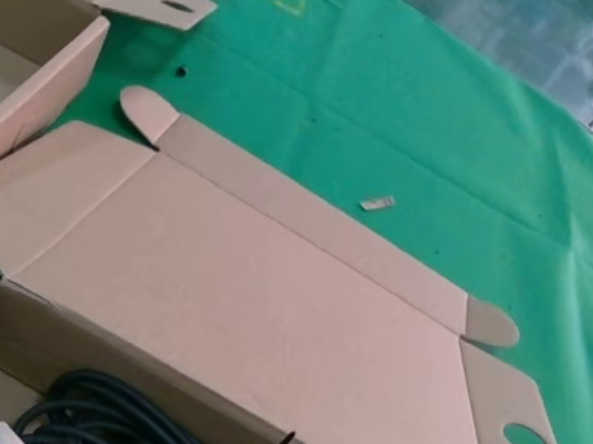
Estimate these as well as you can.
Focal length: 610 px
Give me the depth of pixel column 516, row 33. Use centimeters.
337.8cm.

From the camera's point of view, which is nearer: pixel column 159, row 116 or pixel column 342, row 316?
Pixel column 342, row 316.

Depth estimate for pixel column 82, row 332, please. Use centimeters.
22.4cm.

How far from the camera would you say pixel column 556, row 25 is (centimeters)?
380.6cm.

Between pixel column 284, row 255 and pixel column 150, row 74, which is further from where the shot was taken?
Pixel column 150, row 74.

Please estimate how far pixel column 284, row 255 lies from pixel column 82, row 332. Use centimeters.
15.7cm.

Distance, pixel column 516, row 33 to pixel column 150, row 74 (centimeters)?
333.9cm.

